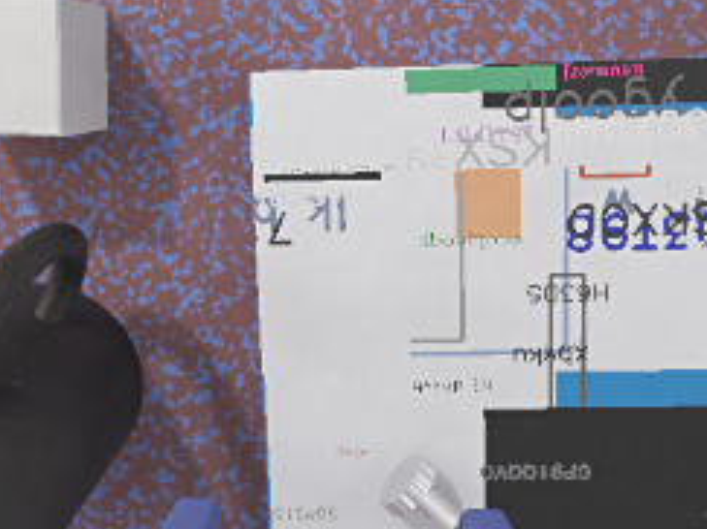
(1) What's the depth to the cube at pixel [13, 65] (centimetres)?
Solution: 20.5 cm
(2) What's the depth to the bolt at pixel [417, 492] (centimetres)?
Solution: 23.3 cm
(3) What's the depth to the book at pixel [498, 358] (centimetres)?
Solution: 24.1 cm
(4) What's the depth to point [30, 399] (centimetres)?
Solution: 19.8 cm
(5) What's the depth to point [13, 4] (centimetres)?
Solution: 20.1 cm
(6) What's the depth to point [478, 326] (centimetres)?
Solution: 23.9 cm
